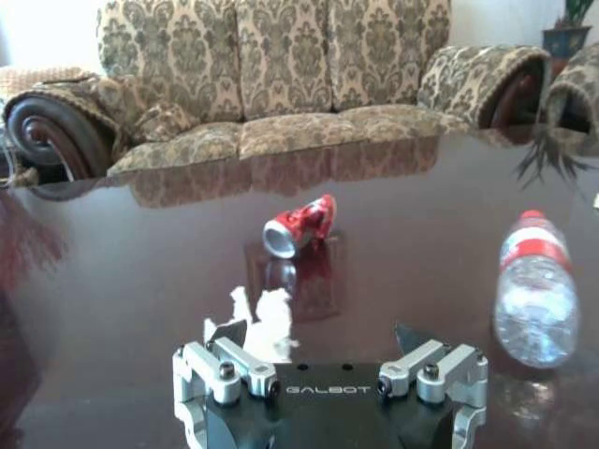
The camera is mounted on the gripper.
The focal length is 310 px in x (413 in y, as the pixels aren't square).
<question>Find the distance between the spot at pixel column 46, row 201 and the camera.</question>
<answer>73.8 cm</answer>
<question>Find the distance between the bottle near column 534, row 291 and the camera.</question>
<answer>28.9 cm</answer>
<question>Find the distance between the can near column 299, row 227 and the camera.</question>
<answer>45.6 cm</answer>
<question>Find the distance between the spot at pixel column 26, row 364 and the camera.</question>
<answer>33.3 cm</answer>
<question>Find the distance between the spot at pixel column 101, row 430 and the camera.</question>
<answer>26.7 cm</answer>
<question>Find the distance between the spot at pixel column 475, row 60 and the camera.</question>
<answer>147.3 cm</answer>
